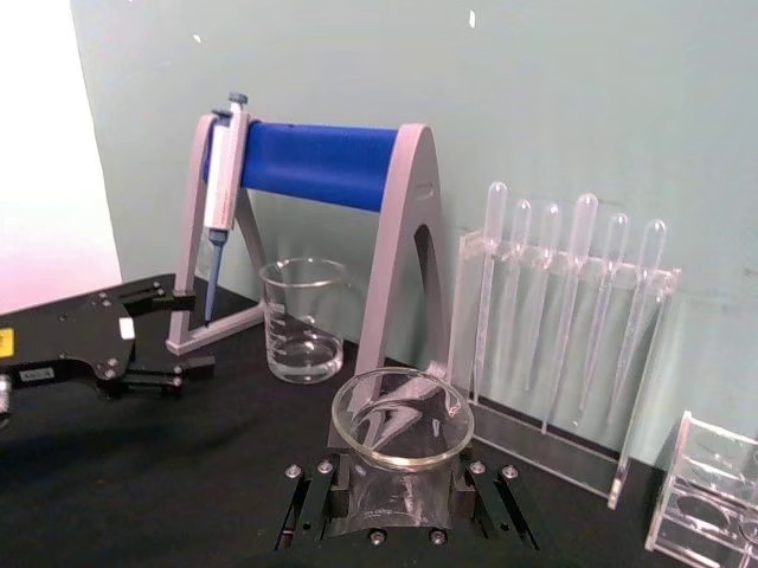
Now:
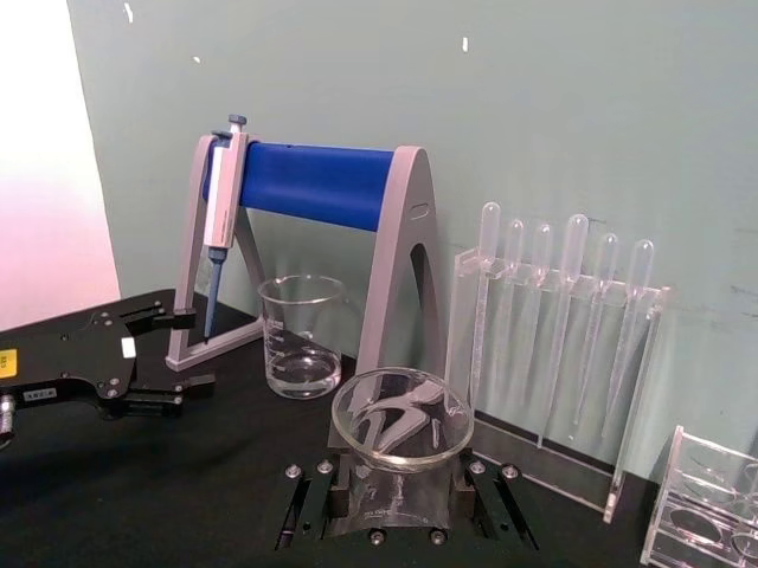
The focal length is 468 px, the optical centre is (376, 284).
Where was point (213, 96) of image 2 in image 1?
[214, 76]
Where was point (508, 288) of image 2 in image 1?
[514, 270]
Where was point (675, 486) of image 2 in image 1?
[682, 473]
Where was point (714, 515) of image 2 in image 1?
[721, 502]
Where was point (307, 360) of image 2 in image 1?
[308, 344]
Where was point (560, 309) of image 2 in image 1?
[567, 292]
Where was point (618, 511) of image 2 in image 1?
[623, 497]
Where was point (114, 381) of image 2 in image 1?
[112, 362]
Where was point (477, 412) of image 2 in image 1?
[481, 398]
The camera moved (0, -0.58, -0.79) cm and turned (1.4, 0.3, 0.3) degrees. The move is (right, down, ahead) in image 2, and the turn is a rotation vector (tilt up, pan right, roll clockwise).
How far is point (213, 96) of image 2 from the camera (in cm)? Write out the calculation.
In image 1: (214, 76)
Lens distortion: small
Without the rotation = (214, 76) rotated by (-1.4, -0.3, -0.3) degrees = (212, 90)
Shift in y = 90 - 96 = -6 px, too small to triangulate
Depth by eye: about 64.8 cm
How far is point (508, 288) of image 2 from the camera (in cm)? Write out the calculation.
In image 1: (514, 270)
Lens distortion: small
Without the rotation = (514, 270) rotated by (-1.4, -0.3, -0.3) degrees = (511, 281)
Shift in y = 281 - 288 = -7 px, too small to triangulate
Depth by eye: about 43.1 cm
